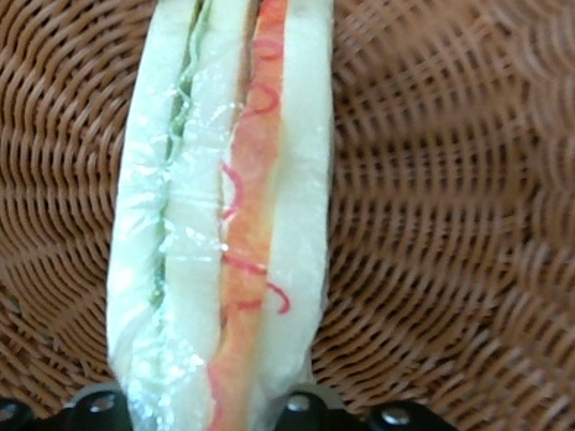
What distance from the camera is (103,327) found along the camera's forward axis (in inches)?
9.21

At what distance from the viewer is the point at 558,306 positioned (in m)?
0.183

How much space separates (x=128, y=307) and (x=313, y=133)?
5.6 centimetres

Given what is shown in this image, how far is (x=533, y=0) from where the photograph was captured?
6.03 inches

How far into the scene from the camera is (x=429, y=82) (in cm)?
18.1

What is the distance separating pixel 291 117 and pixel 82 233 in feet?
0.417

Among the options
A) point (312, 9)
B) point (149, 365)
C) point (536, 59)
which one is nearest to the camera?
point (149, 365)

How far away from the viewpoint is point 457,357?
0.702 ft

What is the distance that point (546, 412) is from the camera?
0.591 ft

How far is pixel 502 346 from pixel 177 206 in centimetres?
13.4

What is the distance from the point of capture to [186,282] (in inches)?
4.70

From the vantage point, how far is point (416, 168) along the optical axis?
7.47 inches

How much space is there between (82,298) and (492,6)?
0.186m

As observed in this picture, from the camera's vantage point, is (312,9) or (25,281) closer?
(312,9)

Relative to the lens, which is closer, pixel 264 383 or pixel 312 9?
pixel 264 383

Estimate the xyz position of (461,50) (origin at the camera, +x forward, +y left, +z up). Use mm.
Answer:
(174, -53, 51)

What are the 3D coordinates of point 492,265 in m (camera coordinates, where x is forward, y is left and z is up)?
(0.200, -0.070, -0.017)

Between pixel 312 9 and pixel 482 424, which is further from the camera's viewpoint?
pixel 482 424

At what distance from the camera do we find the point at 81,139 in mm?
208

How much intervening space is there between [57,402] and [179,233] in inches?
6.17

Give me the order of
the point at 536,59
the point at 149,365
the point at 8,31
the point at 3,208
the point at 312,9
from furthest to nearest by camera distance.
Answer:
the point at 3,208 > the point at 8,31 > the point at 536,59 > the point at 312,9 > the point at 149,365

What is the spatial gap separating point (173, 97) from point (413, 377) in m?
0.146

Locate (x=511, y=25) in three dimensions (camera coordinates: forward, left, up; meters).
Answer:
(0.167, -0.066, 0.056)
